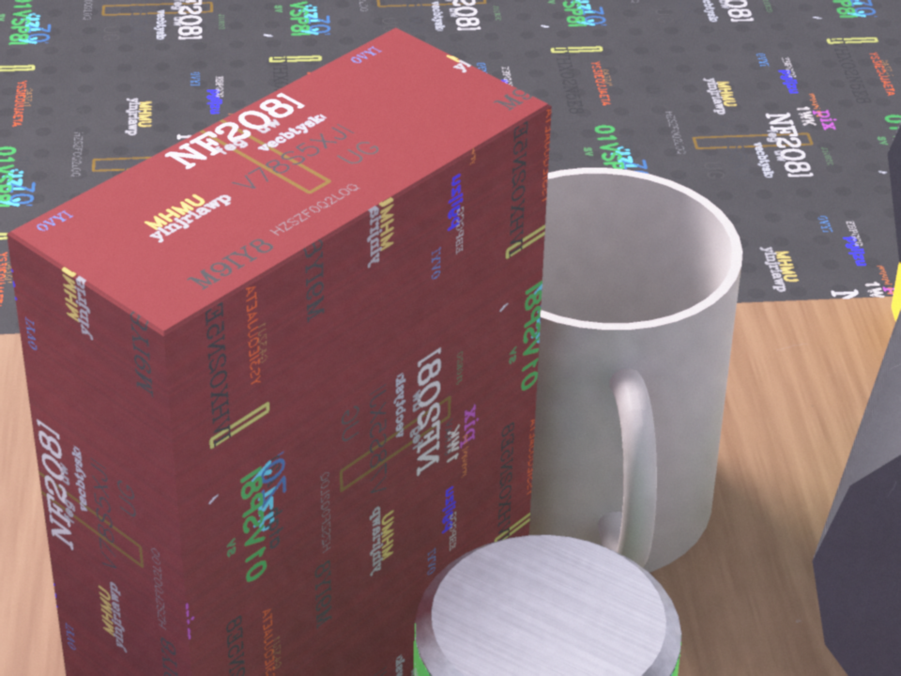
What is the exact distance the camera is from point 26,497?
75.7 cm

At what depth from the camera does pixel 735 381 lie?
0.81 m

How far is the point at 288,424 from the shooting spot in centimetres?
57.4

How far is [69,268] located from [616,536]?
0.768 ft

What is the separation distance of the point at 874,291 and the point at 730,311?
1775 millimetres

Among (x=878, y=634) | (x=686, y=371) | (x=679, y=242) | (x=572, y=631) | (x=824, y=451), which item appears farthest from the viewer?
(x=824, y=451)

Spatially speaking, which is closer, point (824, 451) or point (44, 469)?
point (44, 469)

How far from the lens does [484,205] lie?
1.959 ft

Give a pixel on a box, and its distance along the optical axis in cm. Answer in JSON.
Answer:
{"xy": [289, 371], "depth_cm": 56.4}

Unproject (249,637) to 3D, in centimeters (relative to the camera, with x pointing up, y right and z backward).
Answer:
(-8.2, -5.5, -60.5)

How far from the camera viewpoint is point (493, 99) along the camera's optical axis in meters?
0.60

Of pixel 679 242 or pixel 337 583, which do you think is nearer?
pixel 337 583

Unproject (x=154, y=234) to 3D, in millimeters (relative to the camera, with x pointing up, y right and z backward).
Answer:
(26, -73, -550)

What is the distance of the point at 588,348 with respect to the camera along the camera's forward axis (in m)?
0.67

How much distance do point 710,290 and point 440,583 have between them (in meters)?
0.21

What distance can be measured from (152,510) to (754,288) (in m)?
1.91

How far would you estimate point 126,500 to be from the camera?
572 millimetres

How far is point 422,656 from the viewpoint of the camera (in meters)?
0.54
